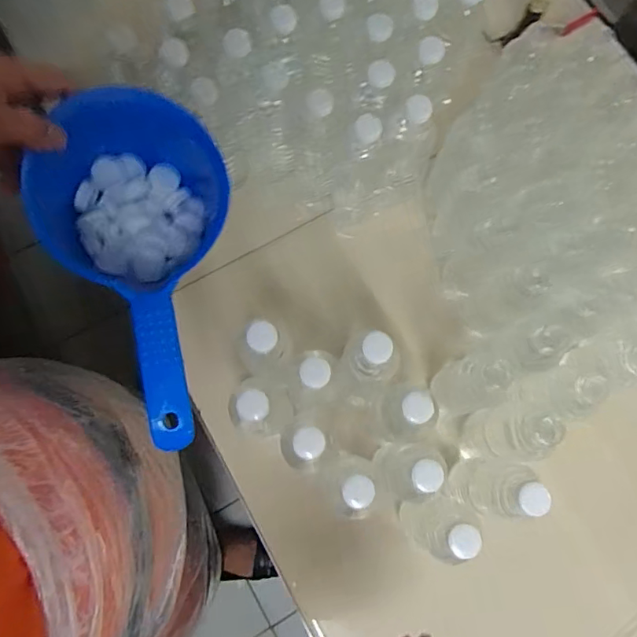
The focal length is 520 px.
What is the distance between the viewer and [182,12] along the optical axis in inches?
22.09

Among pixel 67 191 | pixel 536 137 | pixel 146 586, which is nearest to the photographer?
pixel 146 586

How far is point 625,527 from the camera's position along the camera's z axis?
2.535 feet

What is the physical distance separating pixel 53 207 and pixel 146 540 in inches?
11.04

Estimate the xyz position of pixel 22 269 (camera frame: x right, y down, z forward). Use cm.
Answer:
(-91.7, -15.2, 160.7)

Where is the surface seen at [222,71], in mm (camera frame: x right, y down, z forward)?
(-103, -264, 554)

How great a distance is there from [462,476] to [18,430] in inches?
16.60

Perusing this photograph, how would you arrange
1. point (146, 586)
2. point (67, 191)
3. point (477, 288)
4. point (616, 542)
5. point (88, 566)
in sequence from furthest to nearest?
point (616, 542), point (477, 288), point (67, 191), point (146, 586), point (88, 566)

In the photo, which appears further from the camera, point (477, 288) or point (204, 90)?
point (477, 288)

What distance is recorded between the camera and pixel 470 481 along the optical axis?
53.8 centimetres

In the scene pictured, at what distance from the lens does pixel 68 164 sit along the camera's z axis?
430 millimetres

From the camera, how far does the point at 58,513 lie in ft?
1.071

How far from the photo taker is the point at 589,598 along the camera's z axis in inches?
29.42

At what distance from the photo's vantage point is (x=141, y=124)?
1.398ft

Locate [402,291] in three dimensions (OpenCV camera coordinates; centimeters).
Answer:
(11.1, -3.6, 68.7)

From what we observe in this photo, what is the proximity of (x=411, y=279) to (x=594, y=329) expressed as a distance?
0.226 meters

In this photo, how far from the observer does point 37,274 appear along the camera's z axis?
1.618 meters

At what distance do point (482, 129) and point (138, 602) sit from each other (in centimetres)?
51.7

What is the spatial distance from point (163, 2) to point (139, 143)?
20.7 cm

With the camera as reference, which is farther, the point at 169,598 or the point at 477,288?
the point at 477,288

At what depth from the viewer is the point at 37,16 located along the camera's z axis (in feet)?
2.257

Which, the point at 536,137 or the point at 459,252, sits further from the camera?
the point at 459,252

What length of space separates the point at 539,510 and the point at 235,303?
41.3 cm
